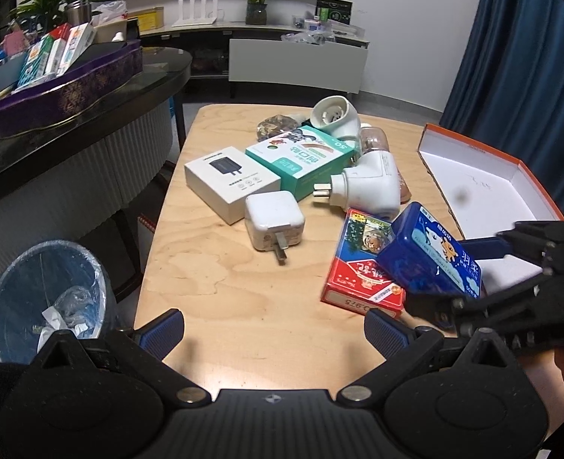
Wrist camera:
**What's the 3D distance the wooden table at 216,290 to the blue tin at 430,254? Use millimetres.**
146 millimetres.

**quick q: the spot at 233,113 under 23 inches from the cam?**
Yes.

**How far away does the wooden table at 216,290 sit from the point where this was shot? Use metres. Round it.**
0.19 metres.

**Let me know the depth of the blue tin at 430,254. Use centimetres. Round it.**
16 centimetres.

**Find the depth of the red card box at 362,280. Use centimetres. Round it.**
18 centimetres.

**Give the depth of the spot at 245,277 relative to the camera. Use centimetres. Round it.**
20 centimetres.

